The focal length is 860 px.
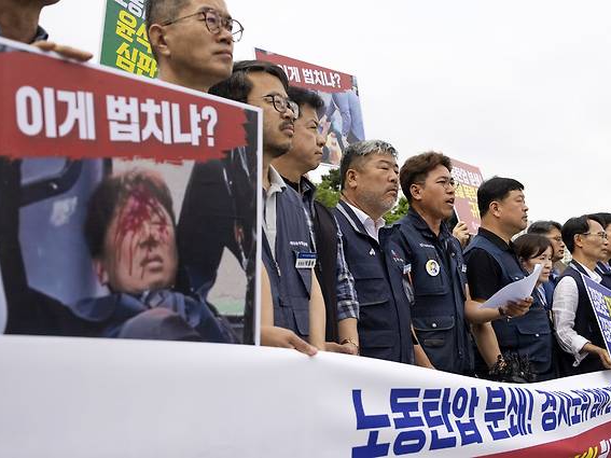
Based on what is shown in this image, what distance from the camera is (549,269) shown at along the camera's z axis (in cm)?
551

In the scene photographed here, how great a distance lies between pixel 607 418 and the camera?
177 inches

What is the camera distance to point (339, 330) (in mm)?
3563

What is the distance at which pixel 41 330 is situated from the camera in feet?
5.51

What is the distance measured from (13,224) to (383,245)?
270cm

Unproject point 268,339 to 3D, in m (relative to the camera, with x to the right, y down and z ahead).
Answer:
(-0.10, 0.31, 2.43)

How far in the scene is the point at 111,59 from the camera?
608cm

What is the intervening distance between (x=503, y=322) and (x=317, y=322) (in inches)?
83.2

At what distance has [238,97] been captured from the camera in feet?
10.8

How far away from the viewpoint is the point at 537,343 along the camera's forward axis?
4920mm

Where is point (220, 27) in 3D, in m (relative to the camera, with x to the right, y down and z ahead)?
(-0.28, -0.67, 2.86)

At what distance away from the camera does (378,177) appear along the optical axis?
14.0 feet

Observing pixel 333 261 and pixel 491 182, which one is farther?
pixel 491 182

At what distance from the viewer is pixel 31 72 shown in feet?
5.68

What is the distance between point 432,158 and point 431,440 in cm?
247

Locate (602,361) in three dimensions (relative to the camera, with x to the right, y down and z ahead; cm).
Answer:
(172, 77, 496)

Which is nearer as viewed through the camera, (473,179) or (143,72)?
(143,72)

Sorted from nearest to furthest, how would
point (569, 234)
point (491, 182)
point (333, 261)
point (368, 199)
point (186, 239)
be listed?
point (186, 239), point (333, 261), point (368, 199), point (491, 182), point (569, 234)

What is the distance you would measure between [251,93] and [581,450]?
2.19 metres

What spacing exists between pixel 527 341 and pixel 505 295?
0.83m

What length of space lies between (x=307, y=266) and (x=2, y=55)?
166 cm

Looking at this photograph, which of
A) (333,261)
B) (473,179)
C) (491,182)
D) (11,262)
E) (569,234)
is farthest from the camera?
(473,179)

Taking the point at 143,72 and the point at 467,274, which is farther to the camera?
the point at 143,72
